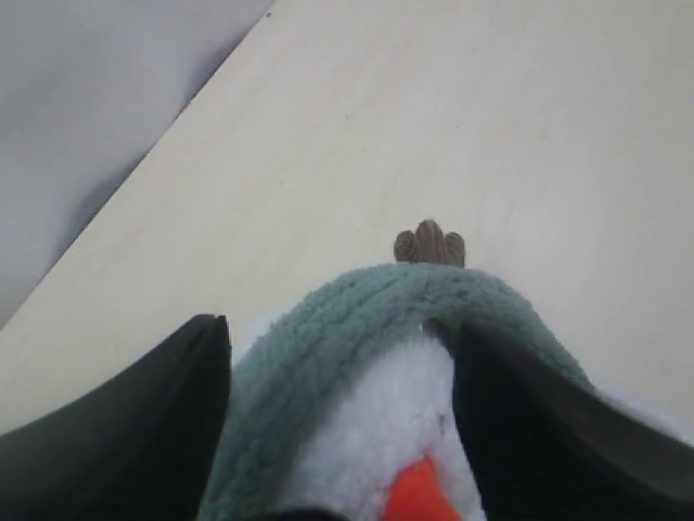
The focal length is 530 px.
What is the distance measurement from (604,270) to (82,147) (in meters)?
0.419

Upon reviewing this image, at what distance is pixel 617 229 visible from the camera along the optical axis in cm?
36.0

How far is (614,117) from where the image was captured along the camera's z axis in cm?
40.4

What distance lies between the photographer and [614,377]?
31.5 centimetres

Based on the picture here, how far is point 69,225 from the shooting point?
47.5cm

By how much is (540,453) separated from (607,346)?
283 mm

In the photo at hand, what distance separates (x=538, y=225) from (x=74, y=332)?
363mm

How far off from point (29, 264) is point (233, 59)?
0.890 feet

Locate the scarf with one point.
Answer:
(358, 315)

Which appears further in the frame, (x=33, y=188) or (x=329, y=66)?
(x=329, y=66)

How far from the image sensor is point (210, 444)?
111mm

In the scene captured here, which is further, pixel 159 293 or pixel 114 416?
pixel 159 293

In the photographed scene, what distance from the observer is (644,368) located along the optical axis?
0.314 metres

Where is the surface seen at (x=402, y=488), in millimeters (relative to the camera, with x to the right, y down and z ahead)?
(17, 74, 158)

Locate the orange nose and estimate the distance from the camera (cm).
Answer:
(418,494), 15.7 cm

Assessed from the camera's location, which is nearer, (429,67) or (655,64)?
(655,64)

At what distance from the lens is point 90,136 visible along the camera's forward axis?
462mm

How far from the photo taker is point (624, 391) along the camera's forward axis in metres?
0.309

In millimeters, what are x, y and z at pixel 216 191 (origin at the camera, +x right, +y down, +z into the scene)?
(-111, -38, 464)
